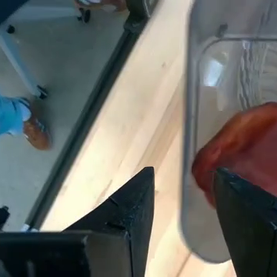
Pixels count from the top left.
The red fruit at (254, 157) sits 5.5 centimeters from the gripper's fingertips.
